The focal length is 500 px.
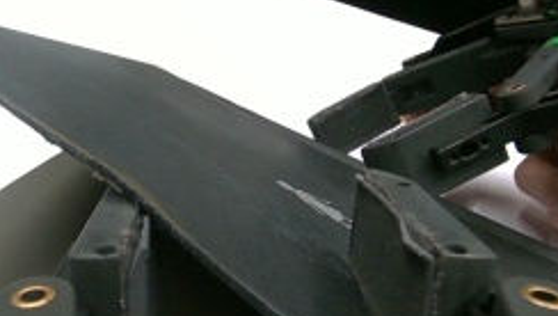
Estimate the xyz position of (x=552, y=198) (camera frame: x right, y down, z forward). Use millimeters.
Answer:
(112, 17, 222)

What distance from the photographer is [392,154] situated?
0.532ft

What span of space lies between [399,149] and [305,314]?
0.293 feet

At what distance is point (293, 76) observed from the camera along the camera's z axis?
35.1cm

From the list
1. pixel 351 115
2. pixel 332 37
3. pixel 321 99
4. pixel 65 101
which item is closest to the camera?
pixel 65 101

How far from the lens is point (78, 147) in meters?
0.094

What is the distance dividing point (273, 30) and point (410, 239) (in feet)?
1.149

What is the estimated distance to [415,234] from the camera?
3.14 inches

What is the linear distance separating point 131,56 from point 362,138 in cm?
17.2

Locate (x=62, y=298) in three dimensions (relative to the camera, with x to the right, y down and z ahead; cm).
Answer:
(-2.9, 1.9, 6.2)

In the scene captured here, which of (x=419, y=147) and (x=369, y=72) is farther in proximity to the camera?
(x=369, y=72)

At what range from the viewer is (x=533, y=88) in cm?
16.2

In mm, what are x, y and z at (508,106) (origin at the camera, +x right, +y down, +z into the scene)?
(69, -15, 163)

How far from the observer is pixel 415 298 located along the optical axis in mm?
77

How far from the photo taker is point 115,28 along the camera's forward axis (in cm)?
36.0

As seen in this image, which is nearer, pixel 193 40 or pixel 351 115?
pixel 351 115

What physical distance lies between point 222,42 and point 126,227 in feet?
1.024

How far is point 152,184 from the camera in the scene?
0.095m

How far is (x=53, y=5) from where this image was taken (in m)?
0.372

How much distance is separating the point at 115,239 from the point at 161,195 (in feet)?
0.066

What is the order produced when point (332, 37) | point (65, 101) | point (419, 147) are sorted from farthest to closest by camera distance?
1. point (332, 37)
2. point (419, 147)
3. point (65, 101)

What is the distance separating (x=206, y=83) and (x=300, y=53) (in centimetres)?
9.3

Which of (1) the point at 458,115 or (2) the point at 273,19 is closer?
(1) the point at 458,115
